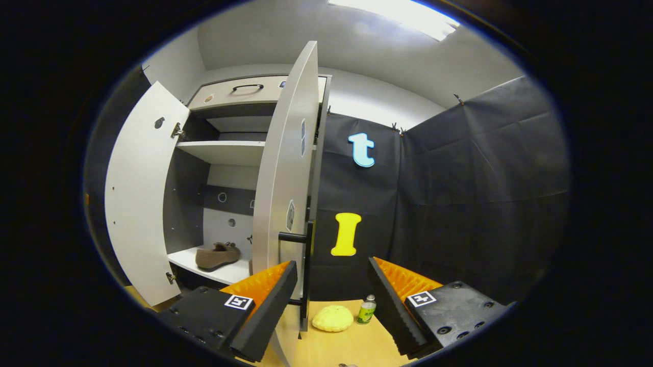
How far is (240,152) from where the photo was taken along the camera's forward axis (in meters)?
0.477

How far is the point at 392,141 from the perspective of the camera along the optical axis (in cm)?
124.4

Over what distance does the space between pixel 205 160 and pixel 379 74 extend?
7.353ft

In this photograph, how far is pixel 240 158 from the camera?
53.3 centimetres

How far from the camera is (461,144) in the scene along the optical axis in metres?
0.645

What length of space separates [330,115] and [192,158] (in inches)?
42.90

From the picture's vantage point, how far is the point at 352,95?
1.435 metres

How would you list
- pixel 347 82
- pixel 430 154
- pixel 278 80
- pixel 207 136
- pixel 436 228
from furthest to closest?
pixel 347 82 → pixel 430 154 → pixel 436 228 → pixel 207 136 → pixel 278 80

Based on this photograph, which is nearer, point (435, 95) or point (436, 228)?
point (436, 228)

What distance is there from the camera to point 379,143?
48.27 inches

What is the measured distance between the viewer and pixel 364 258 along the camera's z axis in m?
1.077

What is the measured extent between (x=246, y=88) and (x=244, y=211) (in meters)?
0.553

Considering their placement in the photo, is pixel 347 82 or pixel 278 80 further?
pixel 347 82

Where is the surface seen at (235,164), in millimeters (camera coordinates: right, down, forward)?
(-406, -118, 629)

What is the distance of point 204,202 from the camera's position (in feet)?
1.946

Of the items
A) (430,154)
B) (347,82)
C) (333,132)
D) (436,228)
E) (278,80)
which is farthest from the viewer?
(347,82)

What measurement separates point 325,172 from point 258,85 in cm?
81.5

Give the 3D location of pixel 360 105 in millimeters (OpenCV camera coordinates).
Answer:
(334, -940, 1421)

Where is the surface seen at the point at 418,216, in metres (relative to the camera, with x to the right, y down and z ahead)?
(0.598, 0.214, 0.937)

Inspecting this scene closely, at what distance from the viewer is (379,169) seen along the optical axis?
1.187 metres

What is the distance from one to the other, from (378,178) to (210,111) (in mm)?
1142

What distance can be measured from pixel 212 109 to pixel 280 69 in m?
1.563
